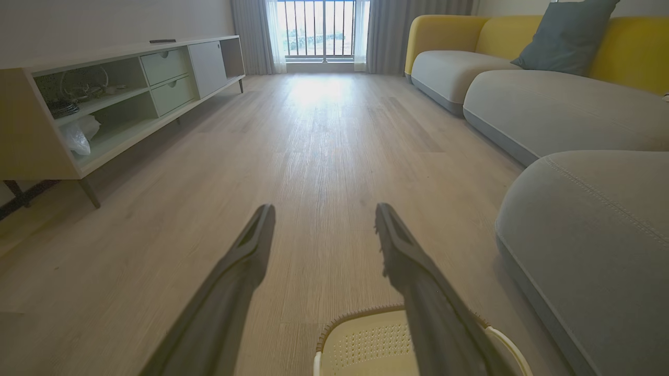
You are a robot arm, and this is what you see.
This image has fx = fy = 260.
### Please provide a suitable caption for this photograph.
A two-pronged gripper extends over the floor of a living room furnished with a sofa and a low cabinet, with a window at the far end.

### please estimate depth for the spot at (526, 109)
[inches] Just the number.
43.5

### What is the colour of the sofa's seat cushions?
The seat cushions of the sofa are grey.

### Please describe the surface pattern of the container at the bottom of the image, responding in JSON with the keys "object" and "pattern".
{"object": "container", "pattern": "rows of small perforations"}

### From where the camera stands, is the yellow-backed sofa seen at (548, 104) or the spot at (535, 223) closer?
spot at (535, 223)

